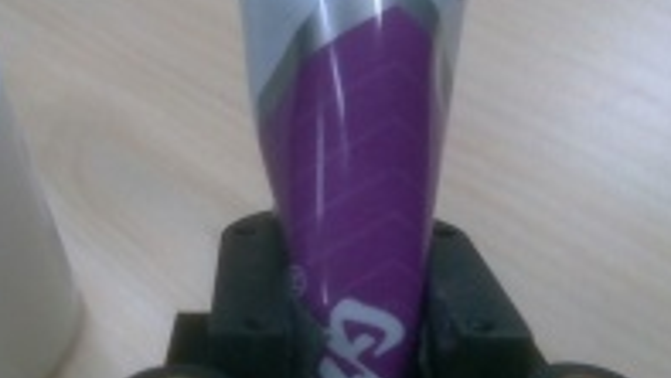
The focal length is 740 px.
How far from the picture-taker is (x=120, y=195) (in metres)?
0.260

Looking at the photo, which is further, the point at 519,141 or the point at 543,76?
the point at 543,76

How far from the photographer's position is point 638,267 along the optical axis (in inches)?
9.90

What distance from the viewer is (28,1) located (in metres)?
0.329

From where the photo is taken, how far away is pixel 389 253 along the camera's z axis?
8.2 cm

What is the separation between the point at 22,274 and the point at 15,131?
0.121 feet

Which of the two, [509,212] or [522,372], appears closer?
[522,372]

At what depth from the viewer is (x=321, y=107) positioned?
0.082 metres

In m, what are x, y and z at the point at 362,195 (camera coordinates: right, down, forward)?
(0.003, 0.001, 0.081)

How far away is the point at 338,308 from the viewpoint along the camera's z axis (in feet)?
0.264

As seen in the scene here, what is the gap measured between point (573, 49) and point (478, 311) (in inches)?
10.52

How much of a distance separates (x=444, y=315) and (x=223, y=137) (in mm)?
210

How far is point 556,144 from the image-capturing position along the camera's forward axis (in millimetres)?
286

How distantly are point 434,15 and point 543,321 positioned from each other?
17.2 centimetres

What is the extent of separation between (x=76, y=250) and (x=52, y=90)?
83 millimetres

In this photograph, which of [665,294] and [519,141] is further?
[519,141]

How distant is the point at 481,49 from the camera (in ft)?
1.050

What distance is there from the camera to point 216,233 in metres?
0.251

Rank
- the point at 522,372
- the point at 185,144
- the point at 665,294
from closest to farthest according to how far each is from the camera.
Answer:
the point at 522,372
the point at 665,294
the point at 185,144

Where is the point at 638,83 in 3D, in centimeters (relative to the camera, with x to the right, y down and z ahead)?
(12.0, -4.2, 31.0)

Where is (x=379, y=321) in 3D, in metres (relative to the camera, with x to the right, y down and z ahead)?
(0.005, 0.014, 0.081)

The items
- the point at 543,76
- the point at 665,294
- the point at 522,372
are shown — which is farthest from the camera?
the point at 543,76

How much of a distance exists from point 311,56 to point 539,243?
191mm
